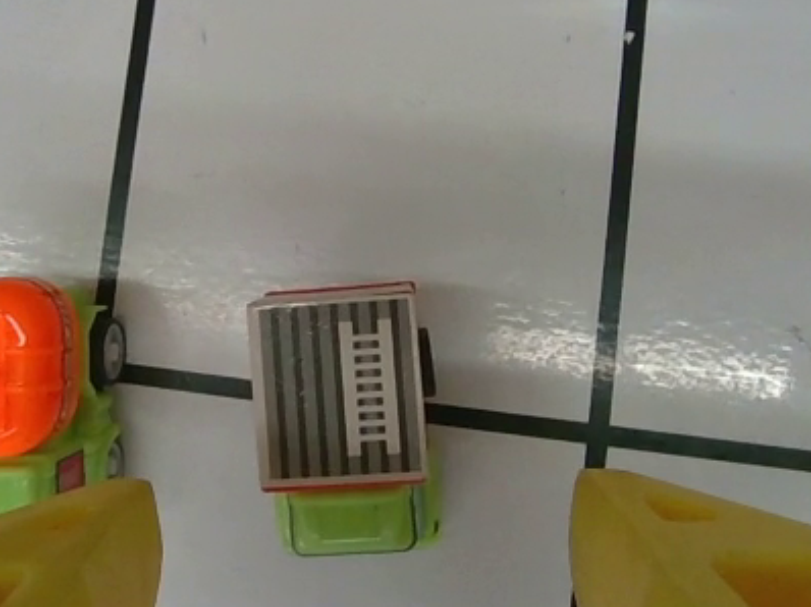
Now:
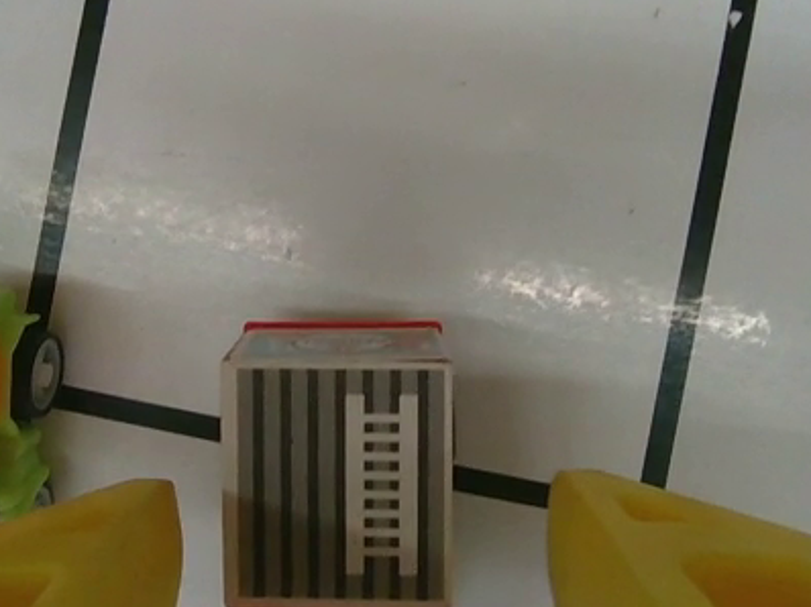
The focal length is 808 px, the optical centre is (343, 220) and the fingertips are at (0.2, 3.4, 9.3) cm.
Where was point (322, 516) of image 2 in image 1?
[327, 414]
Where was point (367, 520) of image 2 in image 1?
[361, 414]
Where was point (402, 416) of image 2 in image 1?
[380, 335]
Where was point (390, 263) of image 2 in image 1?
[373, 246]
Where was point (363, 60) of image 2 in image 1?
[341, 92]
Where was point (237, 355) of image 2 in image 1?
[258, 303]
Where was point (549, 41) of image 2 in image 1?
[485, 66]
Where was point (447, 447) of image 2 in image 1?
[415, 353]
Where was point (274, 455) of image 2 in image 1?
[289, 372]
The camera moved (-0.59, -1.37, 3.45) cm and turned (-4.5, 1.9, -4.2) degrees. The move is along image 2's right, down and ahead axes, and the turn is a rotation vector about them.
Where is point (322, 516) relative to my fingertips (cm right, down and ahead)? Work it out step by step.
Same point in image 1: (327, 414)
Lens distortion: small
With the camera's turn undone = (327, 414) rotated by (4.5, -1.9, 4.2) degrees = (289, 346)
Shift in y = 346 - 516 = -170 px
Pixels from centre = 346 - 220 = 126 px
Depth = (focal length * move down - pixels from centre * move ahead) / shift = (808 * (-1.37) - 126 * 3.45) / (-170) = (-1106.96 - 434.7) / (-170) = -1541.66 / (-170) = 9.1 cm
Right of the camera = (x - centre x) * depth / focal length = (322 - 343) * 9.1 / 808 = -0.2 cm
Down from the camera = (y - centre y) * depth / focal length = (516 - 220) * 9.1 / 808 = 3.3 cm
Offset = (right, down, depth) - fingertips = (-0.2, 3.3, 9.1) - (0.2, 3.4, 9.3) = (-0.4, -0.1, -0.2) cm
Between the fingers? yes
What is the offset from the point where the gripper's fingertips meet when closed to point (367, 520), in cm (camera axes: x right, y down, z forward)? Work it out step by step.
Same point in image 1: (361, 414)
Lens distortion: small
With the camera's turn undone = (361, 414) rotated by (4.5, -1.9, 4.2) degrees = (322, 348)
Shift in y = 348 - 520 = -172 px
Pixels from centre = 348 - 220 = 128 px
Depth = (focal length * move down - pixels from centre * move ahead) / shift = (808 * (-1.37) - 128 * 3.45) / (-172) = (-1106.96 - 441.6) / (-172) = -1548.56 / (-172) = 9.0 cm
Right of the camera = (x - centre x) * depth / focal length = (367 - 343) * 9.0 / 808 = 0.3 cm
Down from the camera = (y - centre y) * depth / focal length = (520 - 220) * 9.0 / 808 = 3.3 cm
Offset = (right, down, depth) - fingertips = (0.3, 3.3, 9.0) - (0.2, 3.4, 9.3) = (0.1, -0.1, -0.3) cm
Between the fingers? yes
